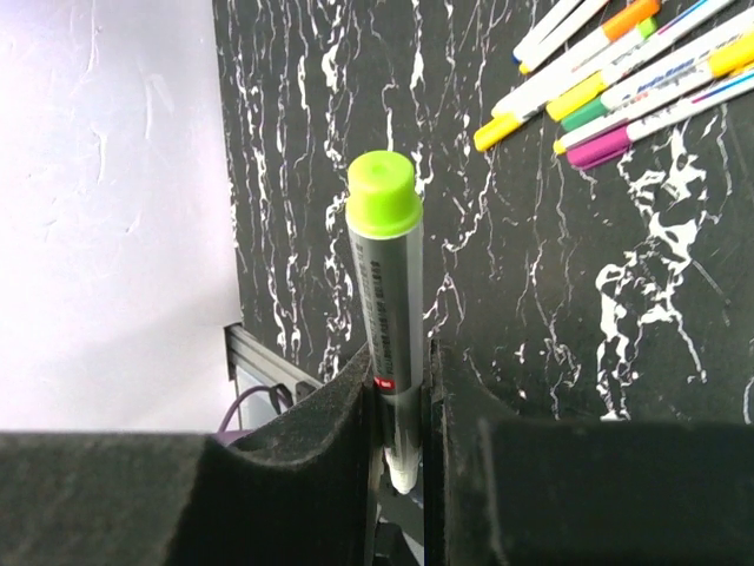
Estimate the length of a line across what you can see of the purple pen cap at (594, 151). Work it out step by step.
Physical size ≈ 3.7 cm
Edge pixels: (571, 162), (628, 137)
Size in the image = √((628 − 571)² + (162 − 137)²) = 62 px
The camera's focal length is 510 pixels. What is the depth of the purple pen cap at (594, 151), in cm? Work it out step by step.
Distance = focal length × physical size / size in the image = 510 × 3.7 / 62 = 30.4 cm
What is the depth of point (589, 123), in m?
0.31
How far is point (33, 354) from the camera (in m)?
0.63
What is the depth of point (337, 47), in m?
0.49
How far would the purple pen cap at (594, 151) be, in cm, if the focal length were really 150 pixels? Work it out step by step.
Distance = focal length × physical size / size in the image = 150 × 3.7 / 62 = 9.0 cm
